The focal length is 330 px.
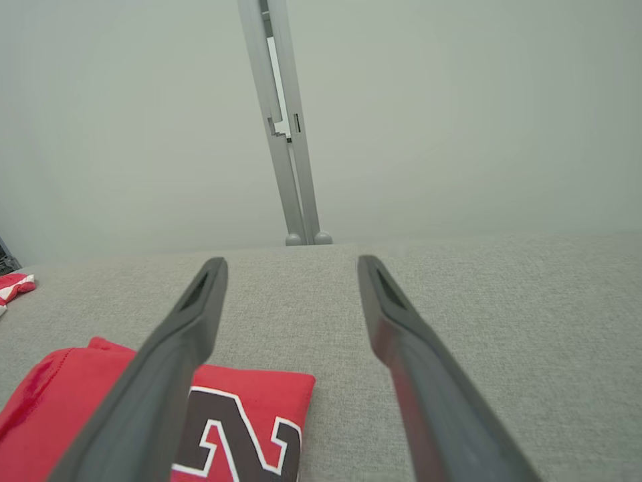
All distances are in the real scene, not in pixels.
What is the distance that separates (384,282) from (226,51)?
0.65m

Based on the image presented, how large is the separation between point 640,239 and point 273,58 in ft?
1.93

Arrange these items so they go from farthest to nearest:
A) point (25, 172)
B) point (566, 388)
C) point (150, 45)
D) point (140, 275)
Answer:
point (25, 172) → point (150, 45) → point (140, 275) → point (566, 388)

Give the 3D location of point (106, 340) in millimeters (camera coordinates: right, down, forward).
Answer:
(-216, 101, 310)

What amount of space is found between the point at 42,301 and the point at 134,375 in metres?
0.48

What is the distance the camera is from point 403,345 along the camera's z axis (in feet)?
0.26

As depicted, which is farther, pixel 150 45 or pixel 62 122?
pixel 62 122

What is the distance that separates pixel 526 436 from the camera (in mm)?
201

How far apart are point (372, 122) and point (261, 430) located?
56.6 cm

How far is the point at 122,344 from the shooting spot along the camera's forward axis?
302 millimetres

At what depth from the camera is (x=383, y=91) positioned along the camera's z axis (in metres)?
0.60

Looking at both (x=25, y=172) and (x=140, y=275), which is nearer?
(x=140, y=275)

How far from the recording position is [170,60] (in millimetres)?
617

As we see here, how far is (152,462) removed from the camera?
0.06 m

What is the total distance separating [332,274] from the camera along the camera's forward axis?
369 millimetres

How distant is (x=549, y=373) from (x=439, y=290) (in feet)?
0.35

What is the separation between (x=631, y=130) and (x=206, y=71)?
747mm

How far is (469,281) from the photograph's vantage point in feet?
1.09

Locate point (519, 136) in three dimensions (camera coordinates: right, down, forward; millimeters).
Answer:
(342, -182, 608)

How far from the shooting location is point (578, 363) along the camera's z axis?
24.1cm

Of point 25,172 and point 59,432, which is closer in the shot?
point 59,432

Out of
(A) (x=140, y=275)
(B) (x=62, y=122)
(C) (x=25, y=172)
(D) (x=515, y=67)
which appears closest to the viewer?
(A) (x=140, y=275)

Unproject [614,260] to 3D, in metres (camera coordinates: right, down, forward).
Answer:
(0.283, 0.018, 0.344)
